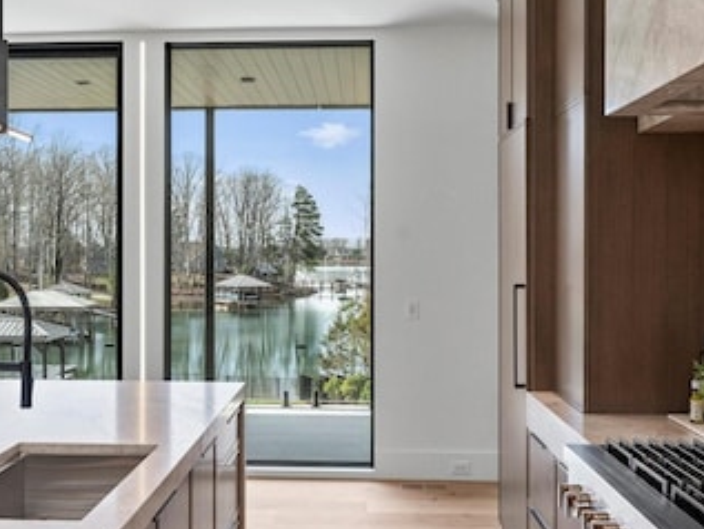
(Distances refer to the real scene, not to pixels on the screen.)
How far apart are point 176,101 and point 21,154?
1.06 m

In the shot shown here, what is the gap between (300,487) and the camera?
509 cm

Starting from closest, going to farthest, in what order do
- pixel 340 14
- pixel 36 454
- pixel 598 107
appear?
pixel 36 454 < pixel 598 107 < pixel 340 14

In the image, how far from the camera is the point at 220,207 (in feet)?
17.8

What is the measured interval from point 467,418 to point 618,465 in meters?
3.19

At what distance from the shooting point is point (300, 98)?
18.0 feet

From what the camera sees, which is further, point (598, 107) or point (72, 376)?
point (72, 376)

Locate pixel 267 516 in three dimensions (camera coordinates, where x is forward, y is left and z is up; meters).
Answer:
(4.48, 0.45, -1.34)

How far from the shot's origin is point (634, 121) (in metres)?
2.92

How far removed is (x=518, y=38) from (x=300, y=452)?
3006 mm

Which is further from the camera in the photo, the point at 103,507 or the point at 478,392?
the point at 478,392

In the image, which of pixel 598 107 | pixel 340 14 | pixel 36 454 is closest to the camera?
pixel 36 454

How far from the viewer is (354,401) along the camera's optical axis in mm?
5537

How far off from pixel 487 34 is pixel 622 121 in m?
2.54

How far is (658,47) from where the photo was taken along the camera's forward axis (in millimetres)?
2076

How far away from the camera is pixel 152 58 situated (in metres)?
5.32

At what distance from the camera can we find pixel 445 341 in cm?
531

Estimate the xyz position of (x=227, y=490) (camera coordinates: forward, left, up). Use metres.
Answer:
(2.95, 0.44, -0.79)

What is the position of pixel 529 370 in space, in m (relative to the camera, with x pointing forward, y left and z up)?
(3.46, -0.72, -0.43)

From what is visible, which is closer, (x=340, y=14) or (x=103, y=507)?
(x=103, y=507)

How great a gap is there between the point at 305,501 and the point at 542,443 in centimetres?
206

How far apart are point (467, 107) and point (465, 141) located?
0.21 m

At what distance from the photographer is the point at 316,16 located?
16.5ft
